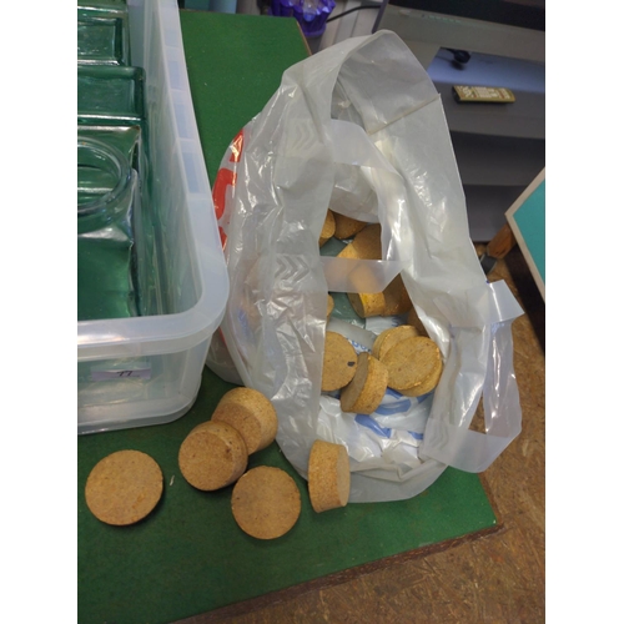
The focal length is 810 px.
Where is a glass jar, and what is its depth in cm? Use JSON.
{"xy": [105, 231], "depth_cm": 64.9}
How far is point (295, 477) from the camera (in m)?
0.743
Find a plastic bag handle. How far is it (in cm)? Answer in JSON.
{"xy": [494, 401], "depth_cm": 77.5}
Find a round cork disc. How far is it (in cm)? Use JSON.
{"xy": [124, 487], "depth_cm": 68.9}
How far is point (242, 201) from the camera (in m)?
0.765
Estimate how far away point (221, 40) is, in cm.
99.5
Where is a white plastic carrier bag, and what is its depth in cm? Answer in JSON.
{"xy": [286, 278], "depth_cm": 74.9}
